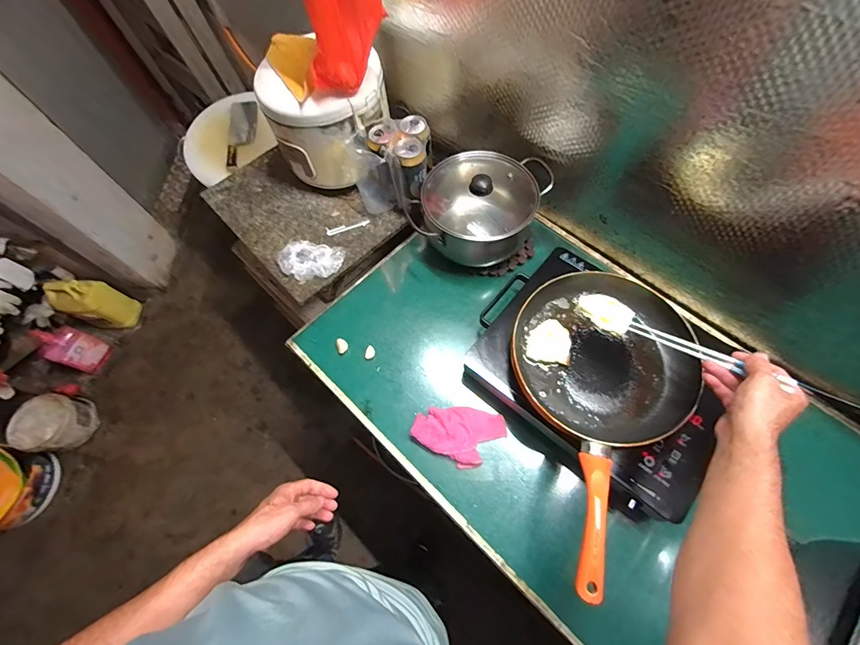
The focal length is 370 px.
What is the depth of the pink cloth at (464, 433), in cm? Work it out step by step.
Opposite edges: (409, 435), (507, 435)
True size ≈ 16.6 cm
Apparent size = 507 - 409 = 98 px
Depth = focal length · true size / apparent size = 370 · 16.6 / 98 = 62.7 cm
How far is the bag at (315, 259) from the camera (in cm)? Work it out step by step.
Opposite edges: (276, 256), (339, 269)
True size ≈ 14.5 cm
Apparent size = √((339 - 276)² + (269 - 256)²) = 64 px
Depth = focal length · true size / apparent size = 370 · 14.5 / 64 = 83.8 cm
